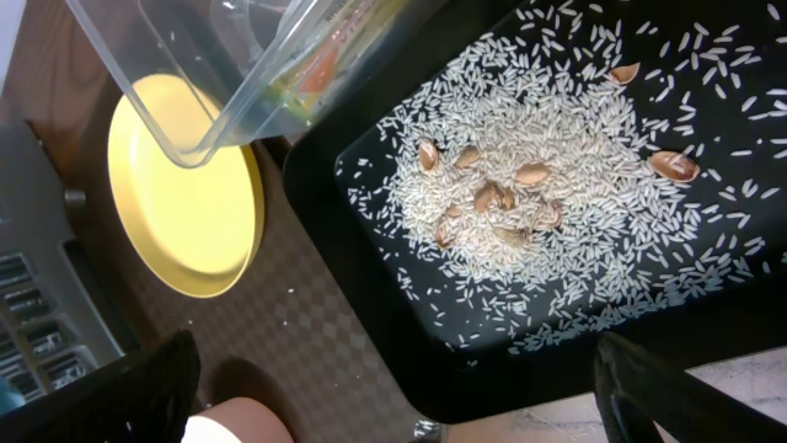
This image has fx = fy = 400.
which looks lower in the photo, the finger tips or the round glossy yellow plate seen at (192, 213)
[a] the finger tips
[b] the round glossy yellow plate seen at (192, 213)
[a]
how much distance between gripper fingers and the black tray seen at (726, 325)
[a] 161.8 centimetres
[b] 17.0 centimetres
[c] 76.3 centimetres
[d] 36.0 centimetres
[b]
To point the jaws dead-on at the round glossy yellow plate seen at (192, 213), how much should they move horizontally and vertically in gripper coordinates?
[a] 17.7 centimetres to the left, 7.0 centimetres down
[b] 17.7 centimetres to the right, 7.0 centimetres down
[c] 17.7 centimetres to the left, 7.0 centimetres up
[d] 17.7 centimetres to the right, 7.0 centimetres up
[a]
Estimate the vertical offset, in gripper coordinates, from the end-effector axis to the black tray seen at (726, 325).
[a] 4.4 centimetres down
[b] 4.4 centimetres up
[a]
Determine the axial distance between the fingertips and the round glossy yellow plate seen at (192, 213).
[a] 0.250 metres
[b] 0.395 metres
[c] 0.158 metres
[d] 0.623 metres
[a]
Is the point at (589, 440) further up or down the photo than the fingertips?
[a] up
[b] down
[b]
